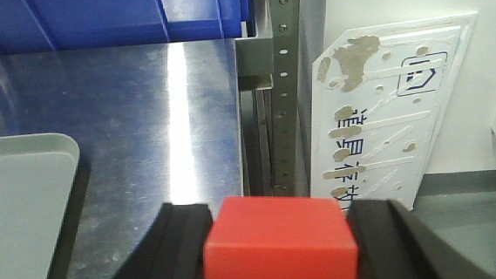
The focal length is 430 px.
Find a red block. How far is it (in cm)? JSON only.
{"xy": [281, 268], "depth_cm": 9.1}
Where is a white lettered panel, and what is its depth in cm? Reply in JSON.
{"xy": [391, 112], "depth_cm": 92.0}
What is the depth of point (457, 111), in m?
0.991
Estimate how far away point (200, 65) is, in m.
0.478
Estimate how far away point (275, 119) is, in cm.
81.7
